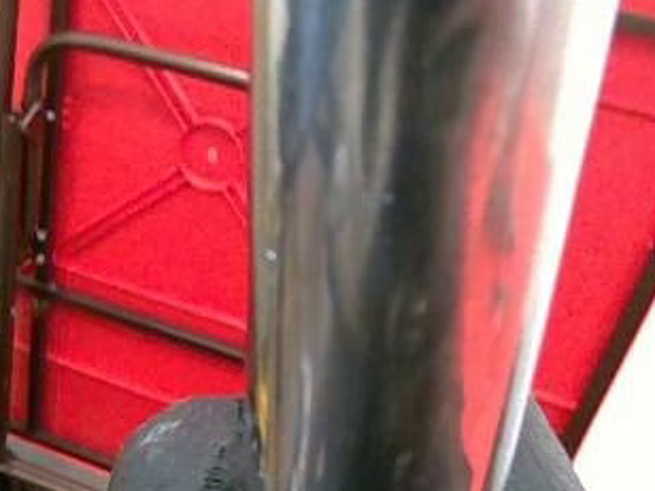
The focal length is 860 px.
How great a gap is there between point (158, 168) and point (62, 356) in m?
0.283

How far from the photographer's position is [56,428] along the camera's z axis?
1.066 metres

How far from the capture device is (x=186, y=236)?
922mm

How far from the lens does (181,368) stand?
98.4 centimetres

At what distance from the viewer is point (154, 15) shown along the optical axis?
0.847 meters

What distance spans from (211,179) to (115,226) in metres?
0.131

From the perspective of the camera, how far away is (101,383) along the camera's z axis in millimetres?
1021

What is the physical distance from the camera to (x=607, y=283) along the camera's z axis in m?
0.845

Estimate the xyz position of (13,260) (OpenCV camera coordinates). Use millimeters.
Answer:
(-343, 15, 916)

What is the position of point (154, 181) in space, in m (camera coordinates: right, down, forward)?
(-0.184, -0.067, 0.908)

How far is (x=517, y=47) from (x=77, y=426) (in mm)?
1079

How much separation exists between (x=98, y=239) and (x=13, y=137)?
0.154 m

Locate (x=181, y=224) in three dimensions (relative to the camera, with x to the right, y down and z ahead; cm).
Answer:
(-15.6, -2.3, 91.8)

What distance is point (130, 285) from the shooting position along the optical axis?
3.152 feet

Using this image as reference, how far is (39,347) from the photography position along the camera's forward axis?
3.339ft

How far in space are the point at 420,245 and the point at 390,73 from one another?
1.1cm

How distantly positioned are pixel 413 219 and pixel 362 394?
0.47 inches

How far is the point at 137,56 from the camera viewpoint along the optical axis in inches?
32.29
